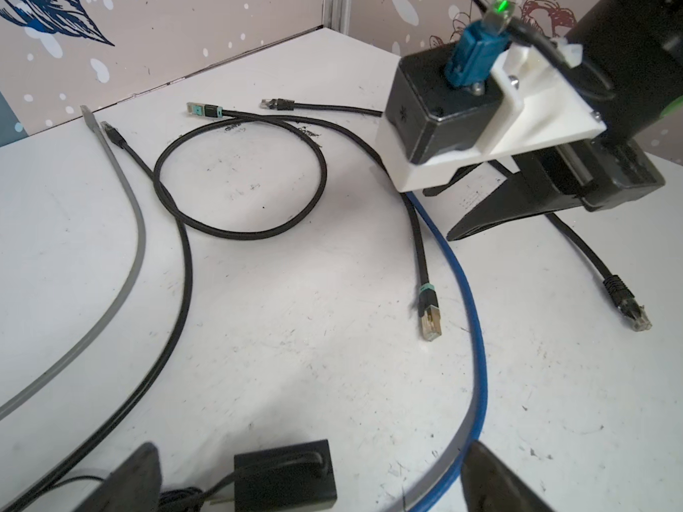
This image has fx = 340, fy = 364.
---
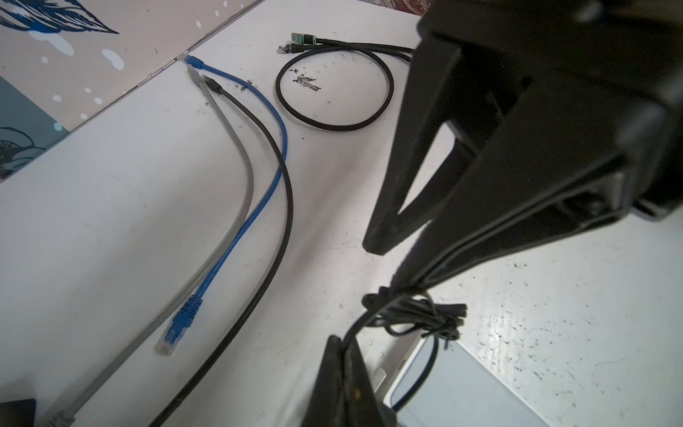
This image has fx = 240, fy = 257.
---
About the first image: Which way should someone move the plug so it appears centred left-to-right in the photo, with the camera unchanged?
left

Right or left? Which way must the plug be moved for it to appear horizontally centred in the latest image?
right

